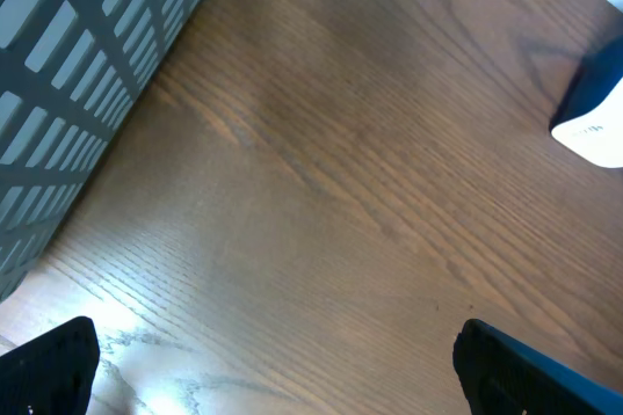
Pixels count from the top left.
How far do I need to slide sideways to line up with the grey slatted basket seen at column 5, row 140?

0.103 meters to the left

Looking down the gripper's axis, how far ahead of the tips is the grey slatted basket?

0.069 meters

What's the vertical misalignment between the gripper heading and the grey slatted basket, seen in the wrist cam?

0.032 meters up

